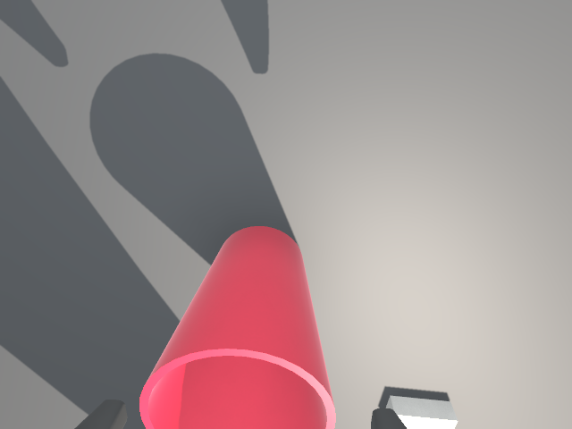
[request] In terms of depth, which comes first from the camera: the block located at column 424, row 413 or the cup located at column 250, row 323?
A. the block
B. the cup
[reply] B
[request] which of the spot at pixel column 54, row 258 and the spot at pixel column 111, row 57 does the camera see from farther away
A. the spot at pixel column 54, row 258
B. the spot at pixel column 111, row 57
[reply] A
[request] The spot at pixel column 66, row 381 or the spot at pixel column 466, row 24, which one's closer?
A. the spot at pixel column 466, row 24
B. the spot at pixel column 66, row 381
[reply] A
